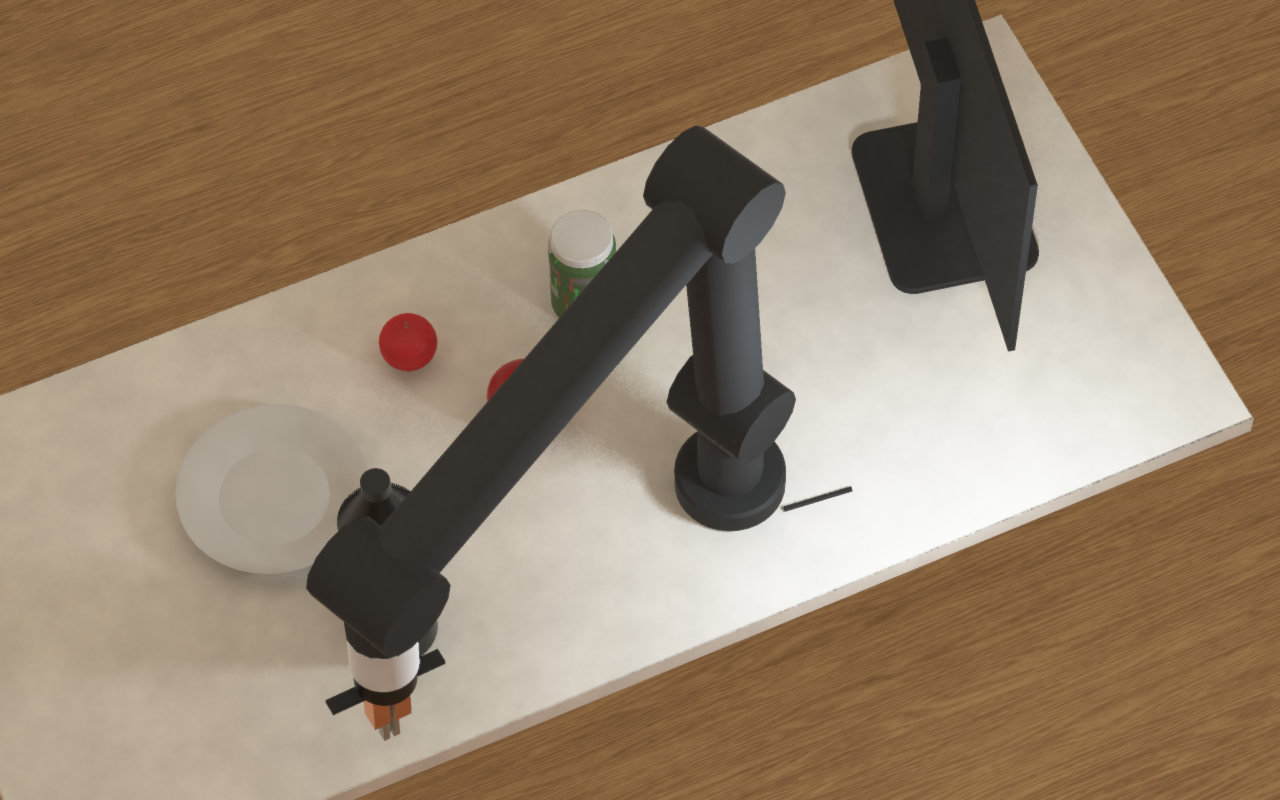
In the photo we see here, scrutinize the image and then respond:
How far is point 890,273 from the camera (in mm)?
4235

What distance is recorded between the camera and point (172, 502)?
4107mm

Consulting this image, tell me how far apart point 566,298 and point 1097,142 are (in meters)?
1.529

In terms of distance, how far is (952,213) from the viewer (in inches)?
168.25

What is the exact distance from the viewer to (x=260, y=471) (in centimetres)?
412.1

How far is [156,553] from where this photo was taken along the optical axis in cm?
407.6

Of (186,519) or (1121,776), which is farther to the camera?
(1121,776)

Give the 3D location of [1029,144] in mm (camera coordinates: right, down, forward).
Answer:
(442, -290, 4332)

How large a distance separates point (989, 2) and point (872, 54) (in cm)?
19.8

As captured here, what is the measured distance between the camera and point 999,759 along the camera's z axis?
4.982 metres

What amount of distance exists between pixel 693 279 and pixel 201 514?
698 mm

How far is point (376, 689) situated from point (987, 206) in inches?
34.75

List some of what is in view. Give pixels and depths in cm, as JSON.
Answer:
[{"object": "jar", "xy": [577, 254], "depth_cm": 410.3}, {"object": "monitor", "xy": [953, 169], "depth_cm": 418.1}]

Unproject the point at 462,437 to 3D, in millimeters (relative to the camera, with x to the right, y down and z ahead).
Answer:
(-165, 35, 3547)

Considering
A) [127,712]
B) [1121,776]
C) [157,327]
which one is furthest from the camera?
[157,327]

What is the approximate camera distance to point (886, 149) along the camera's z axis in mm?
4319

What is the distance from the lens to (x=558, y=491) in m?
4.108

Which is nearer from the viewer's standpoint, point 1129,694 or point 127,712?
point 127,712
